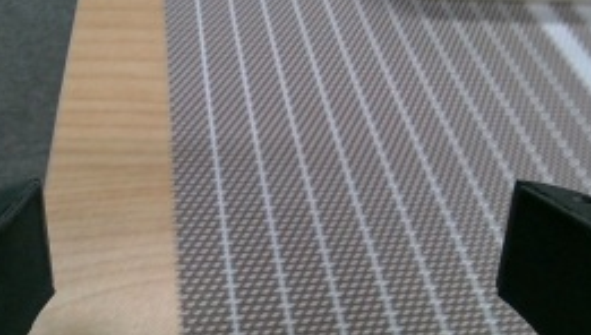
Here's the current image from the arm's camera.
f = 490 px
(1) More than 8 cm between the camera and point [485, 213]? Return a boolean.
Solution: True
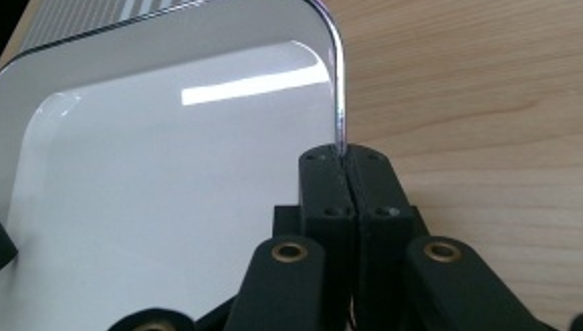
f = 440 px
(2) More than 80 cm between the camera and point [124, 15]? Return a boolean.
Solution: False
